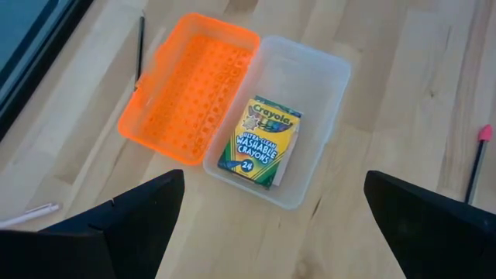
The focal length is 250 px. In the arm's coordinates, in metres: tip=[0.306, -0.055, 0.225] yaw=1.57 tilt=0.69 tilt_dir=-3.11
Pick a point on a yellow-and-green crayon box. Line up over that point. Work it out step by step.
Yellow-and-green crayon box: at (260, 143)
Spot straight below the gripper: (263, 216)
Gap right in the picture ≈ -0.003 m
Gap up in the picture ≈ 0.085 m
Picture right, in the arm's axes = (cos(yaw), sin(yaw)) = (cos(1.57), sin(1.57)) = (0.001, 1.000)
Picture up, in the arm's axes = (-sin(yaw), cos(yaw)) = (-1.000, 0.001)
Move = gap right × picture right + gap up × picture up = -0.003 × (0.001, 1.000) + 0.085 × (-1.000, 0.001) = (-0.085, -0.003) m
Goal = tip + move = (0.306, -0.055) + (-0.085, -0.003) = (0.221, -0.058) m
Length of the move = √((-0.085)² + (-0.003)²) = 0.085 m
Lined up before the move (within 0.02 m)? 0.085 ≥ 0.02, so no
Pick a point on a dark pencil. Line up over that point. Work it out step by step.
Dark pencil: at (142, 18)
Spot straight below the gripper: (263, 216)
Gap right in the picture ≈ -0.204 m
Gap up in the picture ≈ 0.331 m
Picture right, in the arm's axes = (cos(yaw), sin(yaw)) = (cos(1.57), sin(1.57)) = (0.001, 1.000)
Picture up, in the arm's axes = (-sin(yaw), cos(yaw)) = (-1.000, 0.001)
Move = gap right × picture right + gap up × picture up = -0.204 × (0.001, 1.000) + 0.331 × (-1.000, 0.001) = (-0.331, -0.204) m
Goal = tip + move = (0.306, -0.055) + (-0.331, -0.204) = (-0.025, -0.259) m
Length of the move = √((-0.331)² + (-0.204)²) = 0.389 m
Lined up before the move (within 0.02 m)? 0.389 ≥ 0.02, so no
